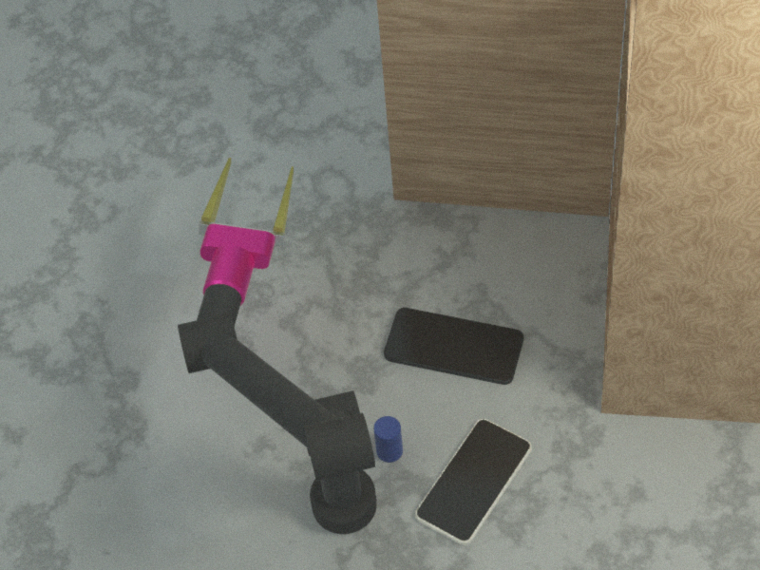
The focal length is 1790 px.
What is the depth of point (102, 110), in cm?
236.5
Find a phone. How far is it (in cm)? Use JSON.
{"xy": [473, 482], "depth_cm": 201.3}
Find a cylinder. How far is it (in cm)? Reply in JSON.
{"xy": [388, 439], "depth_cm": 199.8}
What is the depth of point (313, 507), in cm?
198.2
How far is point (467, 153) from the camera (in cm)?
215.2
